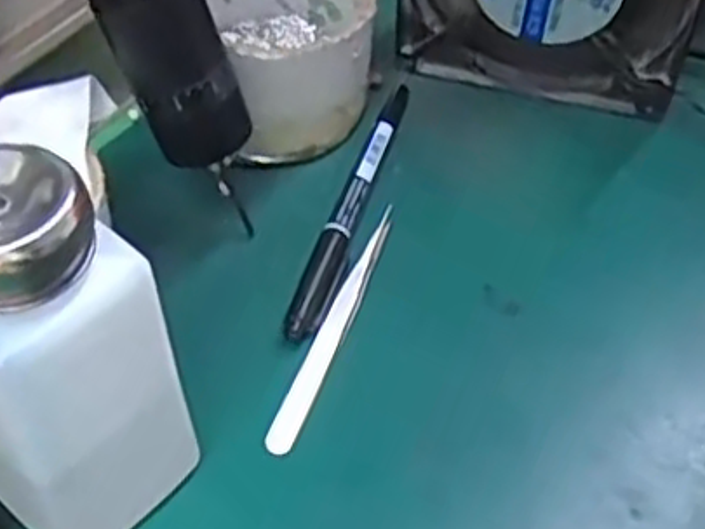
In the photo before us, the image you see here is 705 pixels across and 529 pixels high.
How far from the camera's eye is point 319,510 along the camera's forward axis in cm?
32.1

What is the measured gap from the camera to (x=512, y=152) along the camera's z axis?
0.435 m

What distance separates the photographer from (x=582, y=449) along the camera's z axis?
33.8 centimetres

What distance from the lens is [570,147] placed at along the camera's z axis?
0.438 metres

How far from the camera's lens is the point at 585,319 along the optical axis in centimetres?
37.8

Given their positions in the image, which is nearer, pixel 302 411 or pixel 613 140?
pixel 302 411

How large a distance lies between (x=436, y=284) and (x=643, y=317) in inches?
3.02

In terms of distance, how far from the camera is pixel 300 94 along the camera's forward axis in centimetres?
39.9

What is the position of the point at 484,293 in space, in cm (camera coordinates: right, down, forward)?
(4.9, 1.1, 38.3)

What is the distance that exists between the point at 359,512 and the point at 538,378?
0.082 meters

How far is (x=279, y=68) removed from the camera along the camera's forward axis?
0.386 m

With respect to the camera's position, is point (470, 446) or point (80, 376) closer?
point (80, 376)

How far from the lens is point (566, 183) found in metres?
0.427

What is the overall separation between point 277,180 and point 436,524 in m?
0.160

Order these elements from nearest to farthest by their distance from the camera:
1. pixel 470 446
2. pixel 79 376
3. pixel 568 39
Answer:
pixel 79 376 < pixel 470 446 < pixel 568 39

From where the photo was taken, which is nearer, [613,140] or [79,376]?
[79,376]

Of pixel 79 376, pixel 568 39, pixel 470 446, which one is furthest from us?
pixel 568 39

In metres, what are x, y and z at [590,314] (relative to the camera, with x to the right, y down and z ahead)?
(0.088, 0.018, 0.380)

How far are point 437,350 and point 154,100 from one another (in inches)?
5.07

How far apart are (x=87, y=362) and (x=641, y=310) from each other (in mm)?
215

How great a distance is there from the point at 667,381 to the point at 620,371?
0.016 meters

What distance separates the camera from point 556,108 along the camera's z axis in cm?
45.0

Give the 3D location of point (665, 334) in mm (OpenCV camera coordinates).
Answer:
(113, 26, 373)
